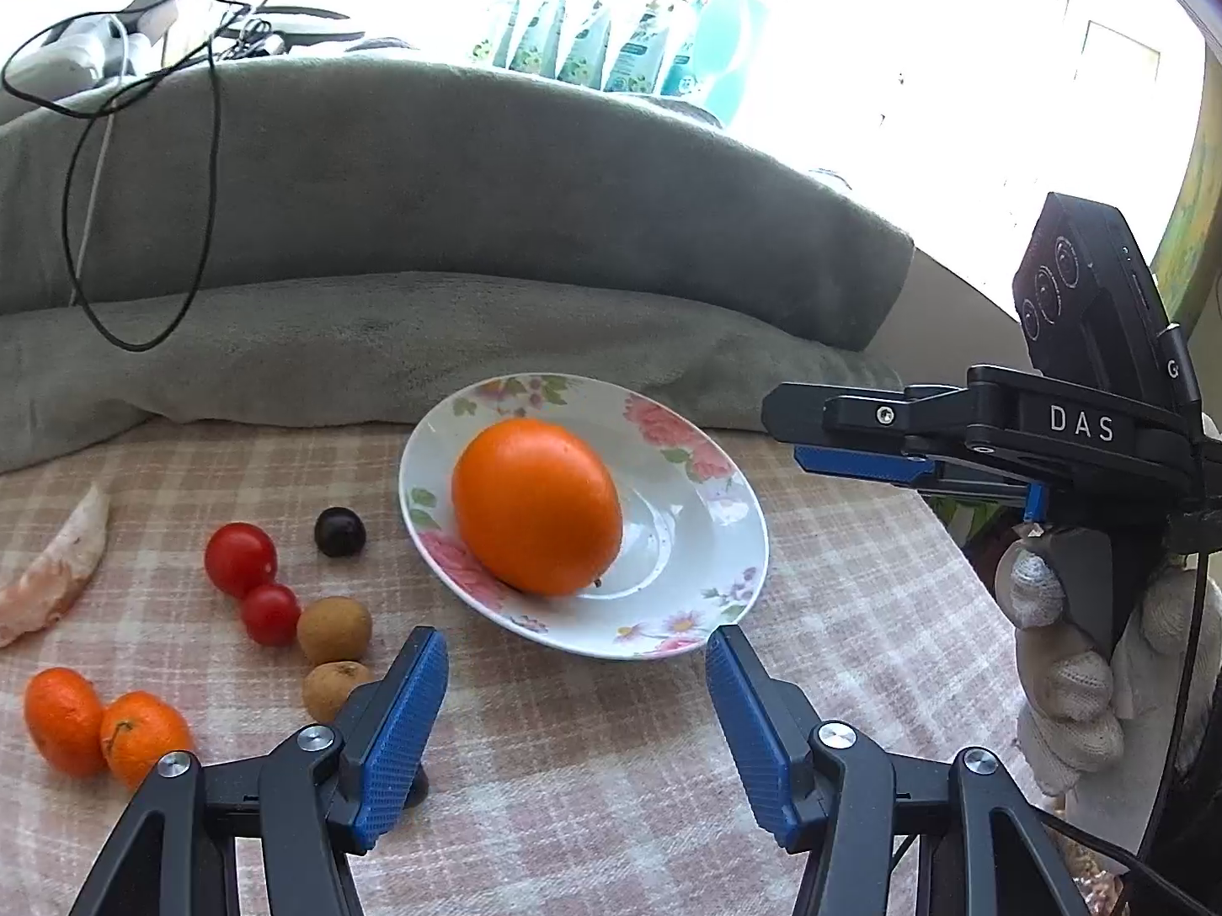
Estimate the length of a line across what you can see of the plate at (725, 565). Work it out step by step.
Physical span ≈ 17.8 cm
Opposite edges: (401, 453), (766, 579)
Apparent span = √((766 - 401)² + (579 - 453)²) = 386 px
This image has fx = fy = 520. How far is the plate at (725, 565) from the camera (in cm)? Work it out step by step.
Depth = focal length × physical span / apparent span = 520 × 17.8 / 386 = 24.0 cm
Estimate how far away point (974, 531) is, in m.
0.601
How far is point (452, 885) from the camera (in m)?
0.135
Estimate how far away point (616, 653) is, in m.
0.182
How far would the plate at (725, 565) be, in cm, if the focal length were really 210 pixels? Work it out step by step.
Depth = focal length × physical span / apparent span = 210 × 17.8 / 386 = 9.7 cm
